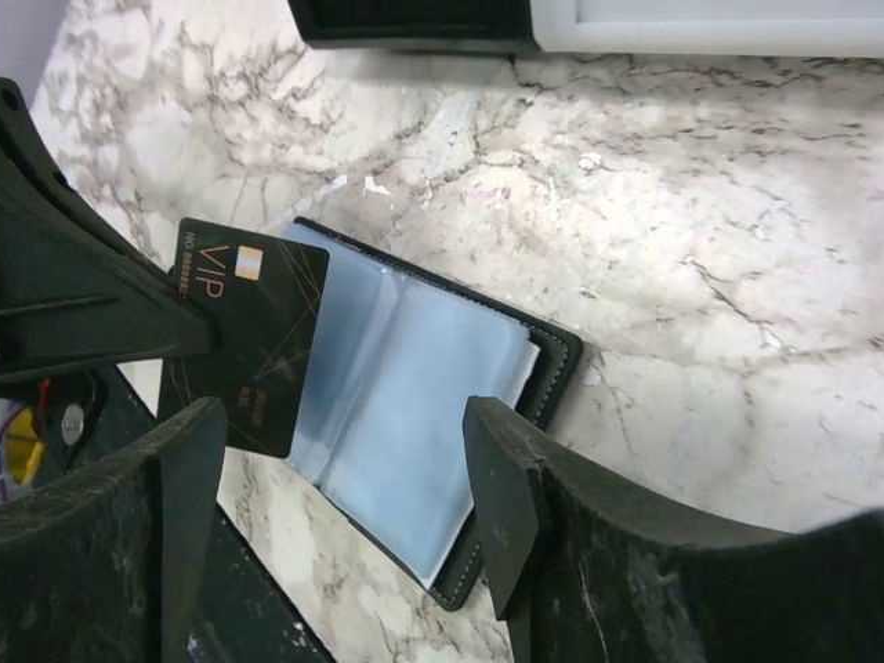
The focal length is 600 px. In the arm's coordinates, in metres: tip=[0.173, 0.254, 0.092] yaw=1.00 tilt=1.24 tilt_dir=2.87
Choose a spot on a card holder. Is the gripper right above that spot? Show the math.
Card holder: pixel (557, 344)
Where the gripper would land: (503, 431)
Offset right in the picture ≈ 0.026 m
Offset up in the picture ≈ 0.026 m
Picture right, in the arm's axes = (cos(yaw), sin(yaw)) = (cos(1.00), sin(1.00)) = (0.540, 0.841)
Picture up, in the arm's axes = (-sin(yaw), cos(yaw)) = (-0.841, 0.540)
Move = offset right × picture right + offset up × picture up = 0.026 × (0.540, 0.841) + 0.026 × (-0.841, 0.540) = (-0.008, 0.036) m
Goal = tip + move = (0.173, 0.254) + (-0.008, 0.036) = (0.165, 0.290) m
Distance to move = √((-0.008)² + 0.036²) = 0.037 m
Lined up (within 0.02 m)? 0.037 ≥ 0.02, so no
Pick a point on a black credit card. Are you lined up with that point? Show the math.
Black credit card: pixel (249, 275)
Where the gripper would land: (503, 431)
Offset right in the picture ≈ -0.060 m
Offset up in the picture ≈ 0.054 m
Picture right, in the arm's axes = (cos(yaw), sin(yaw)) = (cos(1.00), sin(1.00)) = (0.540, 0.841)
Picture up, in the arm's axes = (-sin(yaw), cos(yaw)) = (-0.841, 0.540)
Move = offset right × picture right + offset up × picture up = -0.060 × (0.540, 0.841) + 0.054 × (-0.841, 0.540) = (-0.078, -0.021) m
Goal = tip + move = (0.173, 0.254) + (-0.078, -0.021) = (0.095, 0.233) m
Distance to move = √((-0.078)² + (-0.021)²) = 0.081 m
Lined up (within 0.02 m)? 0.081 ≥ 0.02, so no
